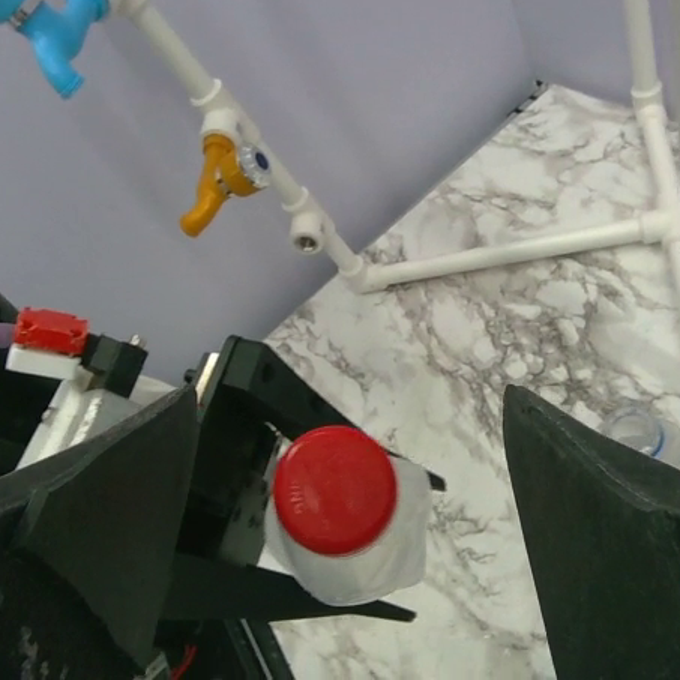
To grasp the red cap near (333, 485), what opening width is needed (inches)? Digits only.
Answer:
1
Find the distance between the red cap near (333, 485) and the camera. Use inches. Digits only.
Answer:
6
